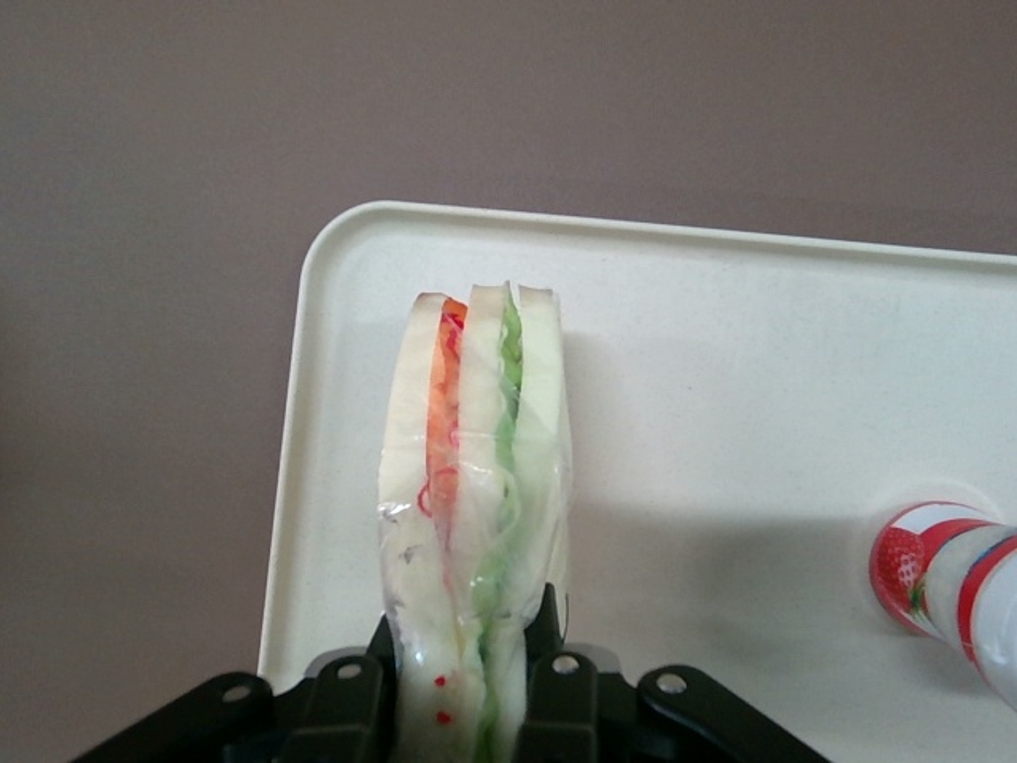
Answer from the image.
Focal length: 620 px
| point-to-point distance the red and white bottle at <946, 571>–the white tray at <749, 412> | 80 mm |
